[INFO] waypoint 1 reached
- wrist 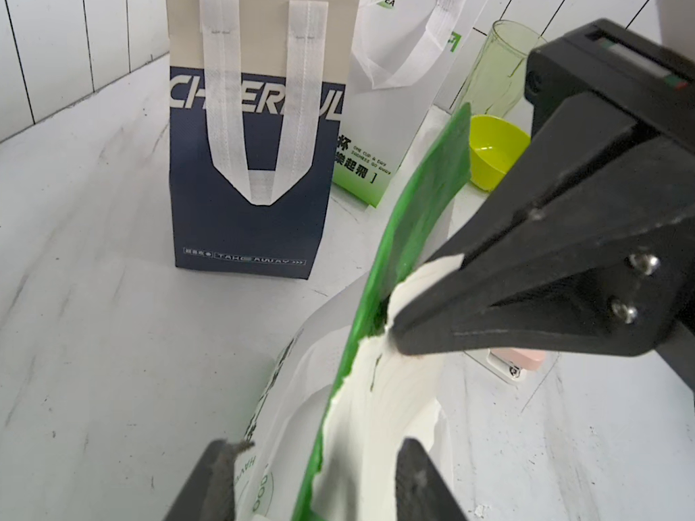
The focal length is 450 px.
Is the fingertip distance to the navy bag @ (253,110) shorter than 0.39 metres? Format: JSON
{"answer": true}
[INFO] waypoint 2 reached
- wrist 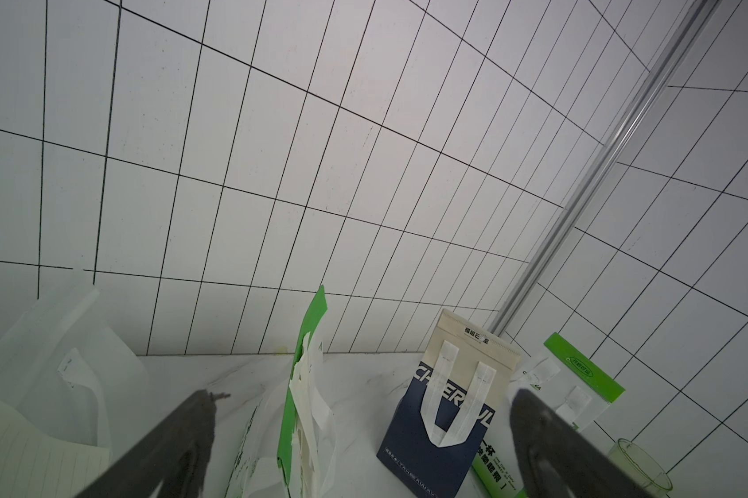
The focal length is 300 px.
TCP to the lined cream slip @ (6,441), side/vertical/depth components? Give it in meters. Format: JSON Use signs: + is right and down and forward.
{"right_m": -0.213, "down_m": 0.100, "forward_m": 0.047}
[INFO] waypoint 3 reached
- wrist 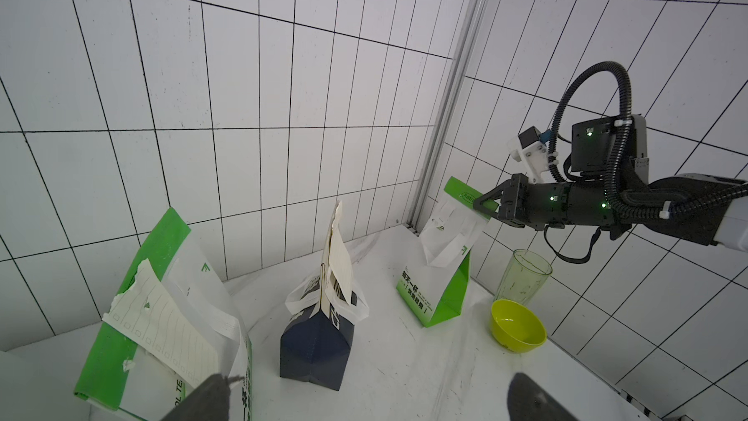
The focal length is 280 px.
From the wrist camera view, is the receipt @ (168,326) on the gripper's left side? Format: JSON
{"answer": true}
